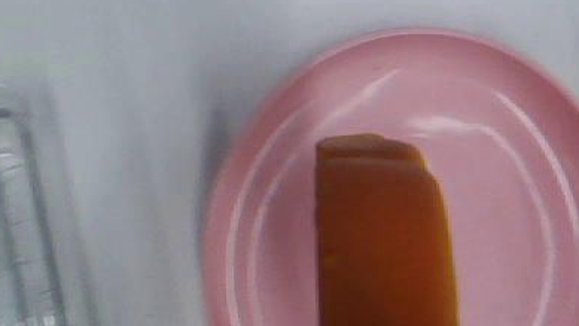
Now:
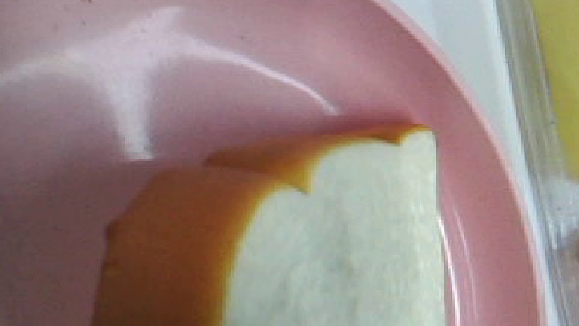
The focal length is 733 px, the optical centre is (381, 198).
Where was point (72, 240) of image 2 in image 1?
hidden
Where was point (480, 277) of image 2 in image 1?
out of view
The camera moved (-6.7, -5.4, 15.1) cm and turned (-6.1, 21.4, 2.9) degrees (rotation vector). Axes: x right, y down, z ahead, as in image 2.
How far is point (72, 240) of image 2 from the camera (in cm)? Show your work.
Match in image 1: hidden, so can't triangulate
Depth ~ 16.2 cm
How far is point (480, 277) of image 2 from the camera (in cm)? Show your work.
Match in image 1: out of view, so can't triangulate
Depth ~ 23.2 cm
